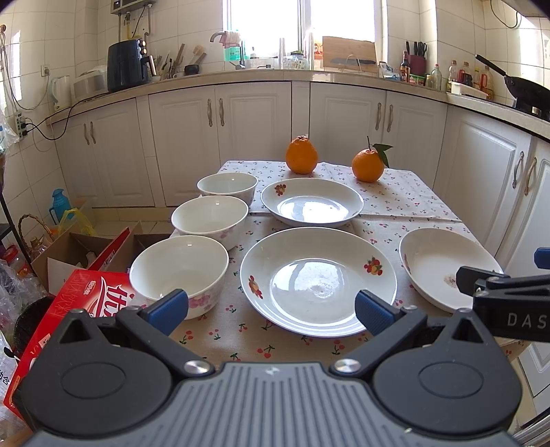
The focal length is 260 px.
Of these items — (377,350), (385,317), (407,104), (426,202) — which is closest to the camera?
(377,350)

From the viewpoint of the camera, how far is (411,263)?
325mm

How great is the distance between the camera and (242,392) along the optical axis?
4.9cm

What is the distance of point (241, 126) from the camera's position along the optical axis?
1.197 m

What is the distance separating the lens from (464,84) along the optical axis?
3.379 feet

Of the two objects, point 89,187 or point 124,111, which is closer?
point 124,111

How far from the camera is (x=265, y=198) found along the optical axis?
1.489ft

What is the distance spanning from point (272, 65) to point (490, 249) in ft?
5.105

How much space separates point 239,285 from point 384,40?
6.082 ft

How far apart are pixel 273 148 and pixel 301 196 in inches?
32.32

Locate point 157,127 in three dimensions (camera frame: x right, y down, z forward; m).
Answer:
(-0.619, -0.559, 1.207)

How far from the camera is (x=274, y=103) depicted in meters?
1.124

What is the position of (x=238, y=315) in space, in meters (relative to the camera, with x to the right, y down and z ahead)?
(-0.038, 0.093, 0.270)

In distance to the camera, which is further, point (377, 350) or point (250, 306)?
point (250, 306)

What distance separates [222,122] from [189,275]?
3.567 ft

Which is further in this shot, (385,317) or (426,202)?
(426,202)

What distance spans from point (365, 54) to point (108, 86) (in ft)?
5.191

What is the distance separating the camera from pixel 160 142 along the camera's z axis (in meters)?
1.253

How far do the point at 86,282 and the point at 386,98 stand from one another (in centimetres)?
139.0

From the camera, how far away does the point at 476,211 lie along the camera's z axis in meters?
0.882

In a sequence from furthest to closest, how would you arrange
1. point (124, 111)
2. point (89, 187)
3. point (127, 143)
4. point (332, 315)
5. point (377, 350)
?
point (89, 187)
point (127, 143)
point (124, 111)
point (332, 315)
point (377, 350)

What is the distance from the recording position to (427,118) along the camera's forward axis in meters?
1.067

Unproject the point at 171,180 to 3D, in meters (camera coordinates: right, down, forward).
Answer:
(-0.586, -0.295, 1.378)
